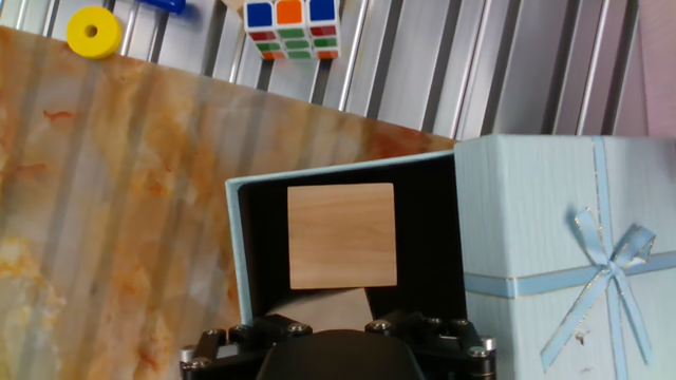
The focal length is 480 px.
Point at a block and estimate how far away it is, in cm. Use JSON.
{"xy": [341, 214], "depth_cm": 26.7}
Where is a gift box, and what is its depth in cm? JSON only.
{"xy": [566, 198], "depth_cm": 24.8}
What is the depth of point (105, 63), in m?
0.336
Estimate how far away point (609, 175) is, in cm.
26.4
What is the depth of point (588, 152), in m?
0.258
